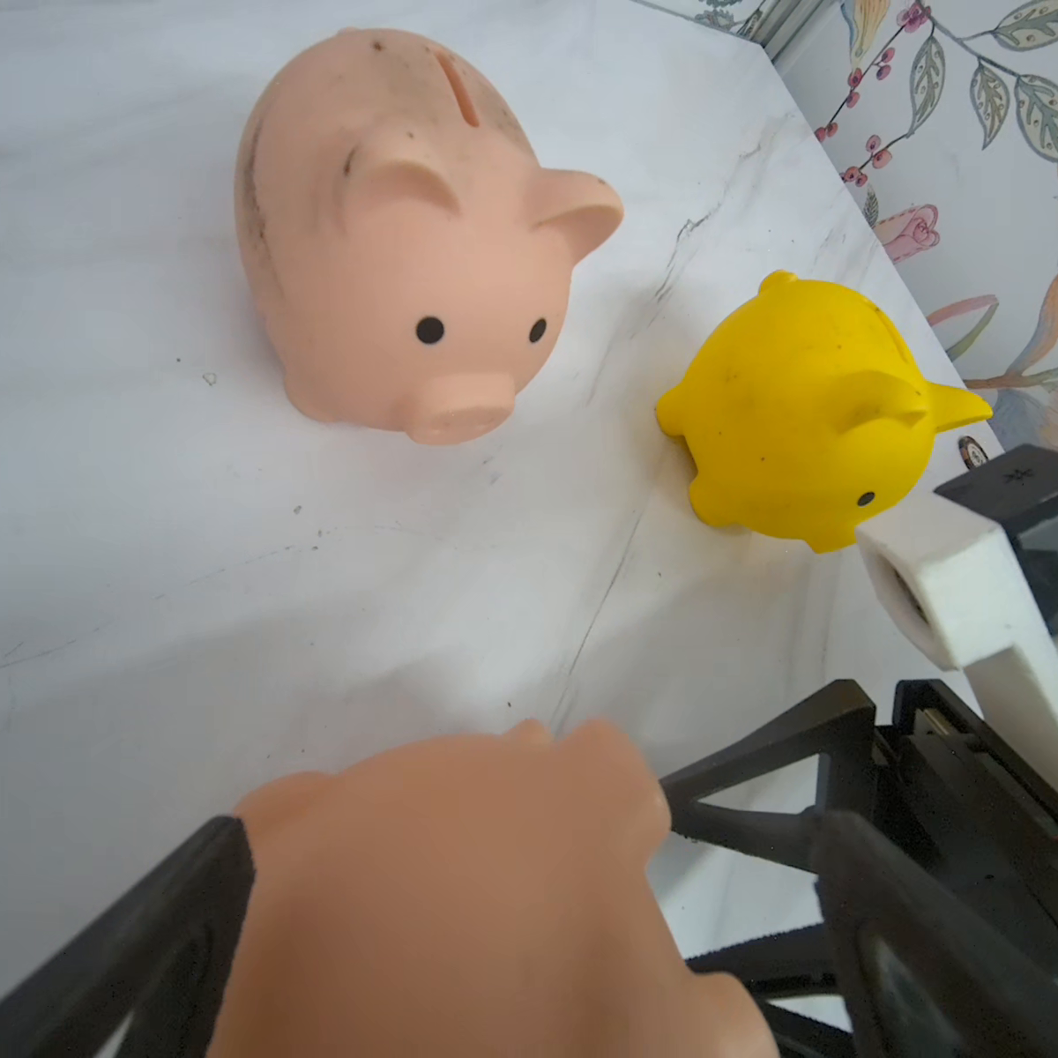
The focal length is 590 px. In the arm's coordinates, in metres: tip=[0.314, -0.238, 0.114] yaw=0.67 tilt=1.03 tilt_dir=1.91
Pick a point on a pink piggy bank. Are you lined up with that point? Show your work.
Pink piggy bank: at (417, 240)
Spot straight below the gripper: (370, 845)
Offset right in the picture: about -0.029 m (as if seen from straight overhead; perspective puts the point's pixel right of the landing spot)
Offset up in the picture: about 0.126 m
Picture right, in the arm's axes = (cos(yaw), sin(yaw)) = (cos(0.67), sin(0.67)) = (0.784, 0.621)
Picture up, in the arm's axes = (-sin(yaw), cos(yaw)) = (-0.621, 0.784)
Move = offset right * picture right + offset up * picture up = -0.029 * (0.784, 0.621) + 0.126 * (-0.621, 0.784) = (-0.101, 0.081) m
New position = tip + move = (0.314, -0.238) + (-0.101, 0.081) = (0.213, -0.157) m
Distance to move = sqrt((-0.101)^2 + 0.081^2) = 0.129 m
Lined up (within 0.02 m)? 0.129 >= 0.02, so no
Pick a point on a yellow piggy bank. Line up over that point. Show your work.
Yellow piggy bank: at (805, 413)
Spot straight below the gripper: (370, 845)
Offset right in the picture: about 0.136 m
Offset up in the picture: about 0.145 m
Picture right, in the arm's axes = (cos(yaw), sin(yaw)) = (cos(0.67), sin(0.67)) = (0.784, 0.621)
Picture up, in the arm's axes = (-sin(yaw), cos(yaw)) = (-0.621, 0.784)
Move = offset right * picture right + offset up * picture up = 0.136 * (0.784, 0.621) + 0.145 * (-0.621, 0.784) = (0.017, 0.198) m
New position = tip + move = (0.314, -0.238) + (0.017, 0.198) = (0.331, -0.040) m
Distance to move = sqrt(0.017^2 + 0.198^2) = 0.199 m
Already lined up (within 0.02 m)? 0.199 >= 0.02, so no
